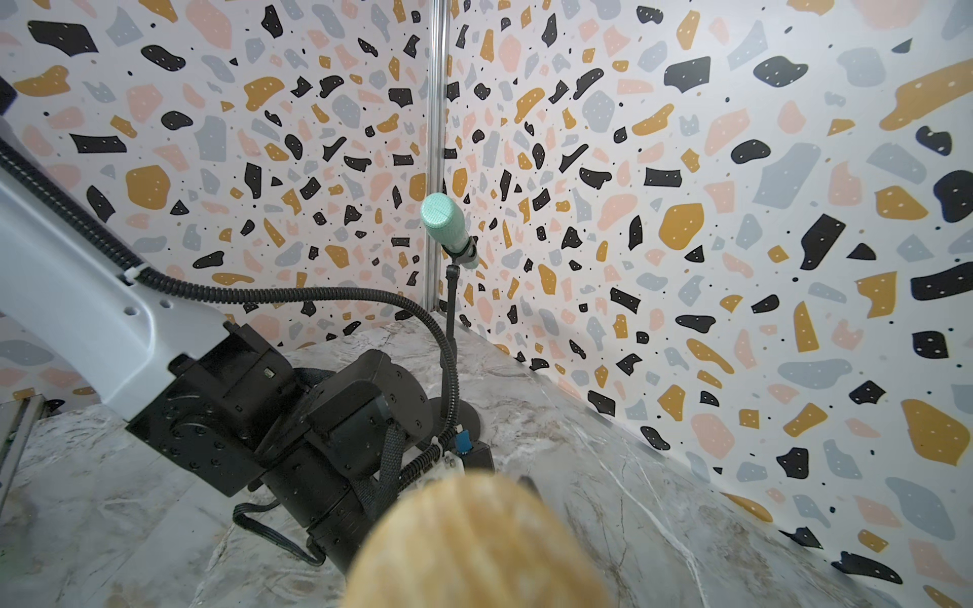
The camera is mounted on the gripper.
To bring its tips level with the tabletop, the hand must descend 309 millimetres.
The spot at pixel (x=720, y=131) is 442 millimetres above the tabletop.
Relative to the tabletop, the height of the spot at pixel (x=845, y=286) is 296 millimetres.
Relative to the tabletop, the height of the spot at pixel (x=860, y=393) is 192 millimetres.
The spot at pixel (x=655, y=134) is 435 millimetres above the tabletop.
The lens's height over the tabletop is 392 millimetres.
